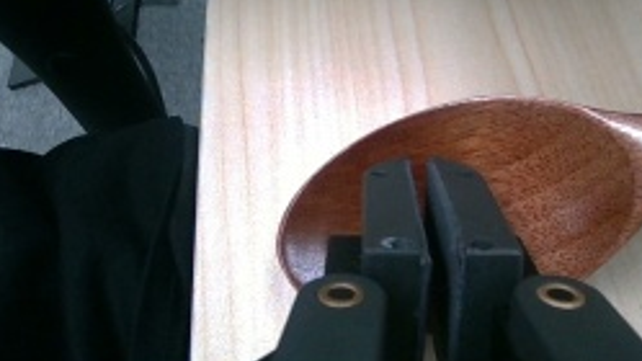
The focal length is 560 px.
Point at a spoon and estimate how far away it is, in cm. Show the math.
Pixel: (586, 168)
Edge pixels: (588, 110), (604, 261)
Size in the image = √((604 − 588)² + (261 − 110)²) = 152 px
Real size ≈ 2.3 cm
Depth = focal length × real size / size in the image = 560 × 2.3 / 152 = 8.5 cm
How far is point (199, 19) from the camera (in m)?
1.158
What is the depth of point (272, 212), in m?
0.132
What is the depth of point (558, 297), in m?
0.065
